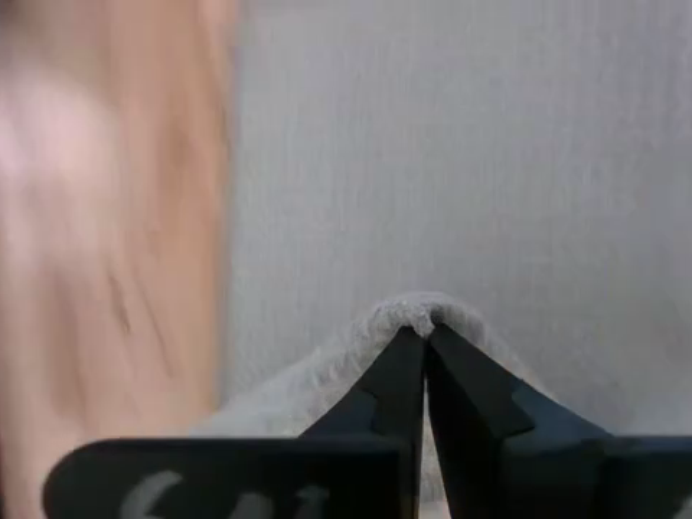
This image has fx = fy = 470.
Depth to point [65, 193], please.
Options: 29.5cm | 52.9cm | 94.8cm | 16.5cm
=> 29.5cm
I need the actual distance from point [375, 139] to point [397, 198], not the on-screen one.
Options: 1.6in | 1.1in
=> 1.1in
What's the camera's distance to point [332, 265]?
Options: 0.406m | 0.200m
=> 0.200m
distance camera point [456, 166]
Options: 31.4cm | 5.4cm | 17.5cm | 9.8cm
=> 17.5cm
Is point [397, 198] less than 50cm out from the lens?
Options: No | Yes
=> Yes
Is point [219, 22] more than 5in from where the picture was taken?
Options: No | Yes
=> Yes
